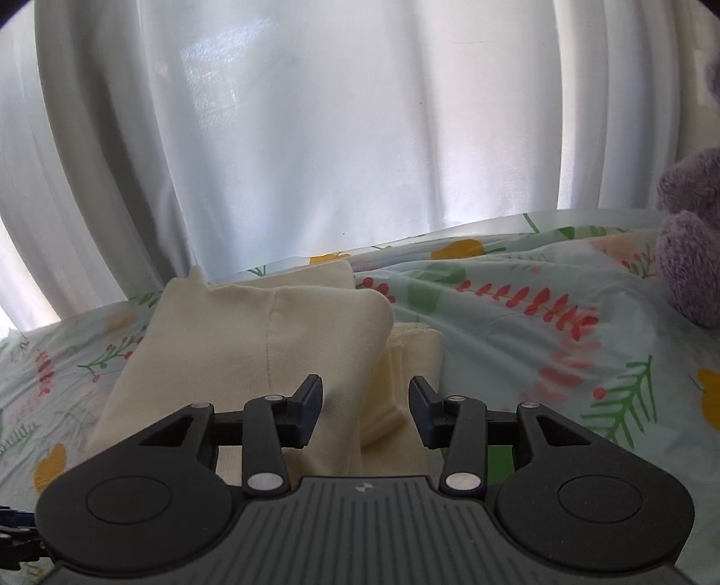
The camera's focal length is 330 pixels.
Q: Estimate depth: point (458, 231). A rough figure will do.
A: roughly 0.40m
Q: Estimate depth: point (575, 363). A rough figure will do.
A: roughly 0.20m
Q: Estimate depth: point (155, 85). A rough figure will do.
A: roughly 0.27m
Q: Estimate depth: point (456, 291). A rough figure will do.
A: roughly 0.28m
Q: Estimate depth: point (310, 497). A rough figure will do.
A: roughly 0.05m
Q: Estimate depth: point (562, 190). A rough figure will do.
A: roughly 0.39m
